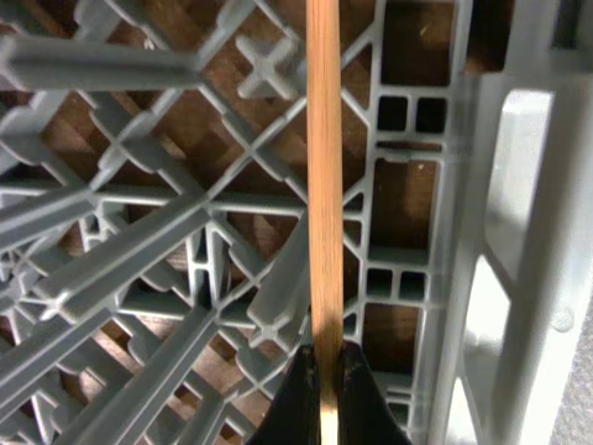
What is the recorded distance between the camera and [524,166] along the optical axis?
8.6 centimetres

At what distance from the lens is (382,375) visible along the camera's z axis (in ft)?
0.607

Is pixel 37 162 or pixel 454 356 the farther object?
pixel 37 162

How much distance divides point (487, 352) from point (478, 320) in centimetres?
1.0

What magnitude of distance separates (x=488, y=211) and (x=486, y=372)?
0.145 ft

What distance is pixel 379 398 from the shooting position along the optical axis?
66mm

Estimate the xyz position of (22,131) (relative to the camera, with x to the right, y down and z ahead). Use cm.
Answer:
(-11.6, -3.9, 18.1)

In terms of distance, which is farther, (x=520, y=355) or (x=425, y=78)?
(x=425, y=78)

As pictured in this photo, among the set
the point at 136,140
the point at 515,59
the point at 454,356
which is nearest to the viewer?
the point at 515,59

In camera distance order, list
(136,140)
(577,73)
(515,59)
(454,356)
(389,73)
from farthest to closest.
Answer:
1. (136,140)
2. (389,73)
3. (454,356)
4. (515,59)
5. (577,73)

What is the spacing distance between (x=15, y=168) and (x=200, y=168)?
8.7 centimetres

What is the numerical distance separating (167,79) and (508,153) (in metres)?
0.109

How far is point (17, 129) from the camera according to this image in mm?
177

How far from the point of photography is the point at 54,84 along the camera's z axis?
0.092 meters

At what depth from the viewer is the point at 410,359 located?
0.179 m

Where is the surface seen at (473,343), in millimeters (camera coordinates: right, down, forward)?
(50, 34, 108)

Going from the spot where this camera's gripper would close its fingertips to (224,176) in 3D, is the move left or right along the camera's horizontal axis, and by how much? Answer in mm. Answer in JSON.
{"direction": "left", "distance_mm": 36}

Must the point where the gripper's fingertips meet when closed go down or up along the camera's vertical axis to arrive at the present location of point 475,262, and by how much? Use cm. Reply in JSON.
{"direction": "up", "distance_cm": 2.3}

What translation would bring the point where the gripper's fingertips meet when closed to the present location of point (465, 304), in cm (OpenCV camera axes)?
(4.0, -1.0, 1.5)

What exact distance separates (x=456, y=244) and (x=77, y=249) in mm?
173

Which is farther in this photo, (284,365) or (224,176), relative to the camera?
(284,365)

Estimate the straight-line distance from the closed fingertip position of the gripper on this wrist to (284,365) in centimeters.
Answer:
9.6

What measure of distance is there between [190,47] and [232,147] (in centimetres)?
4.1

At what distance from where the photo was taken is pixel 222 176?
16.3cm

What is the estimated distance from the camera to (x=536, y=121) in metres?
0.081

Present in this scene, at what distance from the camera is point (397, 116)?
0.468ft

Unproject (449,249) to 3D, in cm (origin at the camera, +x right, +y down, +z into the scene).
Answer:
(5.3, 0.9, 13.5)
